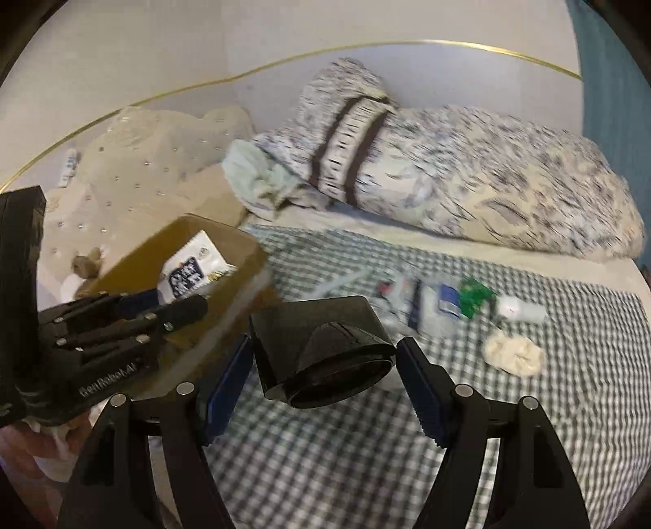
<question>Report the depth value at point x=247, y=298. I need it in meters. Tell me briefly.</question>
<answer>It's roughly 0.328 m from the lens.</answer>
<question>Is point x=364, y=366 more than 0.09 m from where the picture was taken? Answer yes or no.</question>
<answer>yes</answer>
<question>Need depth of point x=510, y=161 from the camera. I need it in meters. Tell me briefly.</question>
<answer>It's about 0.433 m away.</answer>
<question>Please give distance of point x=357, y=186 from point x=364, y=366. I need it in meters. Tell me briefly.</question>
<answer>It comes to 0.474 m.</answer>
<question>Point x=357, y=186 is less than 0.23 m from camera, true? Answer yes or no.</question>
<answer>no</answer>
